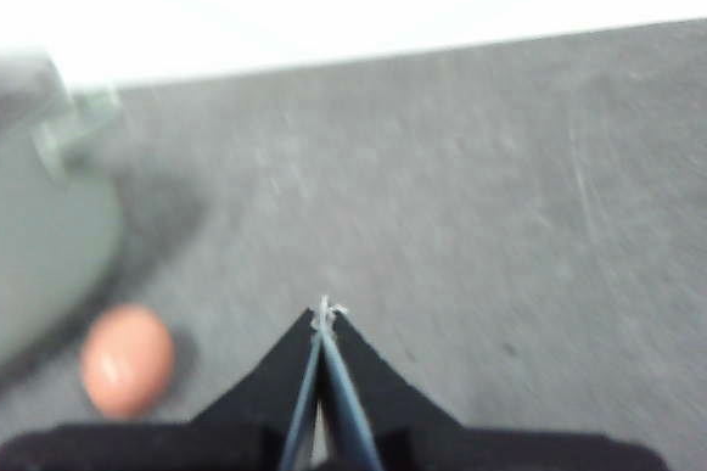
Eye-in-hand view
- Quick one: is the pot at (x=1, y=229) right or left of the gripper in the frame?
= left
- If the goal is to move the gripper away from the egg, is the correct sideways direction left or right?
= right
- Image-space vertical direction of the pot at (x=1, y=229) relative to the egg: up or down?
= up
